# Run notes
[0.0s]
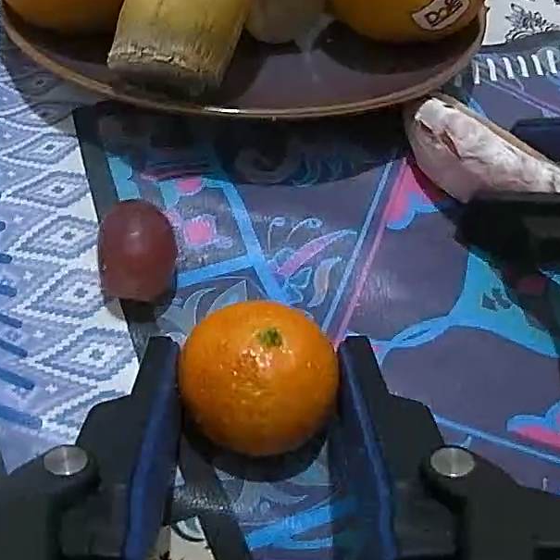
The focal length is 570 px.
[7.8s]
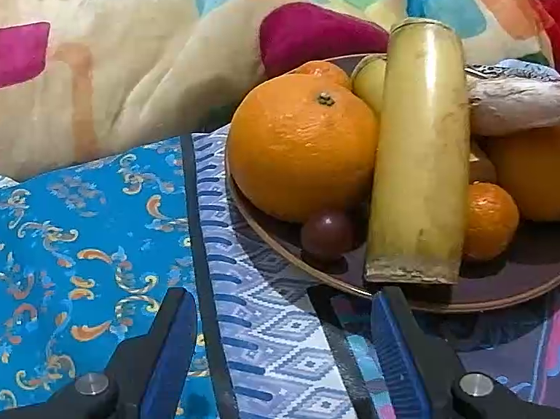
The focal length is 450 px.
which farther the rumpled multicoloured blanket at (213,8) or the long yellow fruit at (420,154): the rumpled multicoloured blanket
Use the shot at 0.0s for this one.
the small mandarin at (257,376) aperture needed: 31 millimeters
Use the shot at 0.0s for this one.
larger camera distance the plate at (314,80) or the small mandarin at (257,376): the plate
